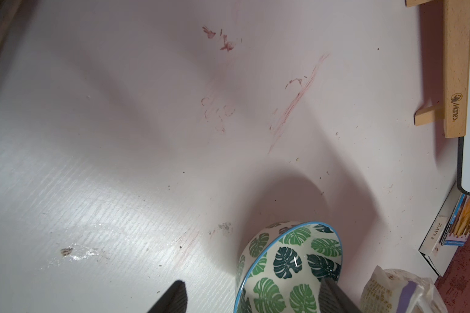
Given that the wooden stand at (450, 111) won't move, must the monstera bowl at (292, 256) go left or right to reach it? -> right
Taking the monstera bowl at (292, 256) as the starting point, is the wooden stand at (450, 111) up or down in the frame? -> up
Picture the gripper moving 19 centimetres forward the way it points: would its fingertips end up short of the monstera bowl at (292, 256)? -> No
